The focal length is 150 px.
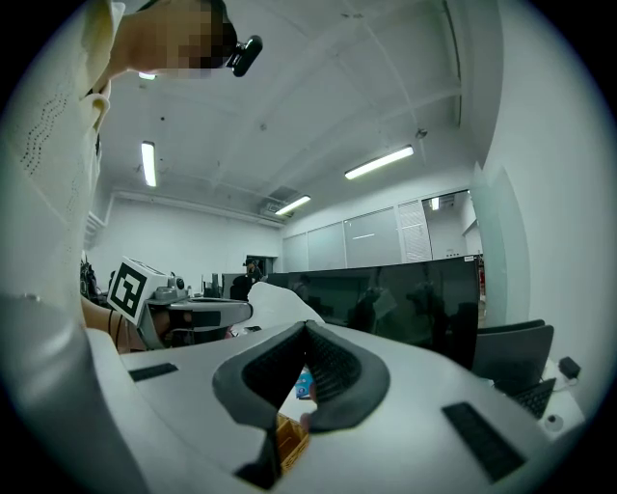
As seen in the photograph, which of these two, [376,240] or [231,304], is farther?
[376,240]

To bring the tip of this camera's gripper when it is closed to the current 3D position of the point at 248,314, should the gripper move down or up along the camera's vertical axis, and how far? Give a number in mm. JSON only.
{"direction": "down", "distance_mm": 33}

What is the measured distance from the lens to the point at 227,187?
10.985ft

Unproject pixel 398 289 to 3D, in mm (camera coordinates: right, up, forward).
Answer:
(226, -100, 322)

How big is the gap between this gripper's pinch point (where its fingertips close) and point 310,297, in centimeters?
41.9

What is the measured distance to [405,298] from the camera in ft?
1.005

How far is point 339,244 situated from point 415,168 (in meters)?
2.214

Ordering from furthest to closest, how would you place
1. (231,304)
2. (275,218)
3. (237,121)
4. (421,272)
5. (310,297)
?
(275,218)
(237,121)
(310,297)
(421,272)
(231,304)

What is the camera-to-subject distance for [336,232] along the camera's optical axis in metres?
3.358

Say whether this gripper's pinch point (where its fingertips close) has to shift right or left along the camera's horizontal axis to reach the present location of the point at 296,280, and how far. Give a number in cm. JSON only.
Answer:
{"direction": "left", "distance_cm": 4.0}

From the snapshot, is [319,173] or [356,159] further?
[319,173]

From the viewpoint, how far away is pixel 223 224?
3797 mm

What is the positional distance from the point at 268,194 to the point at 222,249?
1.989 m

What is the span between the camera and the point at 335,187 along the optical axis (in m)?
3.356

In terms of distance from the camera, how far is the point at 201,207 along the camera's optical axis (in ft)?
10.534

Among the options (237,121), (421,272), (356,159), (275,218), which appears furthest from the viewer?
(275,218)

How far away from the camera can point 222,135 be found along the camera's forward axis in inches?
74.83

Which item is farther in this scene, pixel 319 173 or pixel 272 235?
pixel 272 235

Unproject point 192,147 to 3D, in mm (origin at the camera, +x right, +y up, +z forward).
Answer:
(-2154, 1911, 1934)

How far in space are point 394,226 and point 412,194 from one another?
2.222 ft

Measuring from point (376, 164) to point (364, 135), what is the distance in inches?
28.93

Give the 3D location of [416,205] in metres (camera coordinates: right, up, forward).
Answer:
(1.949, 0.803, 2.190)

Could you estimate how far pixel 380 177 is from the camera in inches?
103.60

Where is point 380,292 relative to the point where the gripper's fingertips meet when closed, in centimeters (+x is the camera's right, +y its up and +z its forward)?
(19.7, -6.1, 24.6)

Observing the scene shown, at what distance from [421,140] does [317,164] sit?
2.072m

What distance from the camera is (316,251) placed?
3753 mm

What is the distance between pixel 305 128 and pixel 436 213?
2.718 meters
